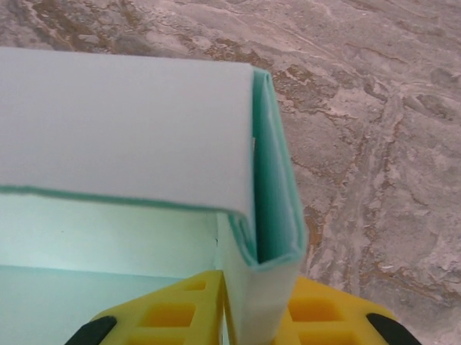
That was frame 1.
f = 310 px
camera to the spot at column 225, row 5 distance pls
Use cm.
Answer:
about 28.4 centimetres
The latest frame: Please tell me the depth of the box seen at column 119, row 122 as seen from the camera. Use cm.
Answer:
about 7.5 centimetres
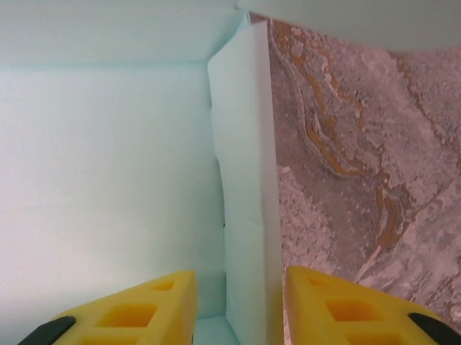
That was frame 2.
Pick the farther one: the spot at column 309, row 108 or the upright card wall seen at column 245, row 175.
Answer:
the spot at column 309, row 108
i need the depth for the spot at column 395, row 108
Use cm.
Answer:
about 13.2 centimetres
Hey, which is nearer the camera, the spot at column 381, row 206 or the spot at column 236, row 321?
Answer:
the spot at column 236, row 321
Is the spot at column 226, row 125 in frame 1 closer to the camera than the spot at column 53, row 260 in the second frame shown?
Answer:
yes
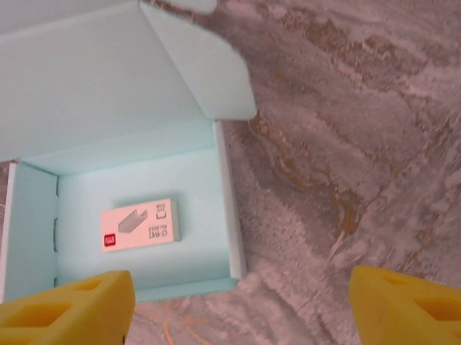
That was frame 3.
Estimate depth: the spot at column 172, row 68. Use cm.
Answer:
about 14.3 centimetres
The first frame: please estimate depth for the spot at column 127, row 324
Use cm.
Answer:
about 6.3 centimetres
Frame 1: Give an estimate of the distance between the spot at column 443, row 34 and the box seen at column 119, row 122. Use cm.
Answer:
about 37.4 centimetres
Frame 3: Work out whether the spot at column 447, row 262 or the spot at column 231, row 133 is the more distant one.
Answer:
the spot at column 231, row 133
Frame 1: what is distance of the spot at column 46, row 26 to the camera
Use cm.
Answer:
about 25.3 centimetres
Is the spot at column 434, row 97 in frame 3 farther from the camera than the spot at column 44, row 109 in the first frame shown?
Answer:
yes
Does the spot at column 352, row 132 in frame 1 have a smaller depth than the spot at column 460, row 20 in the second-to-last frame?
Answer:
no
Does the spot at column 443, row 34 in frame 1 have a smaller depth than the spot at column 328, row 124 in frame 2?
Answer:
no
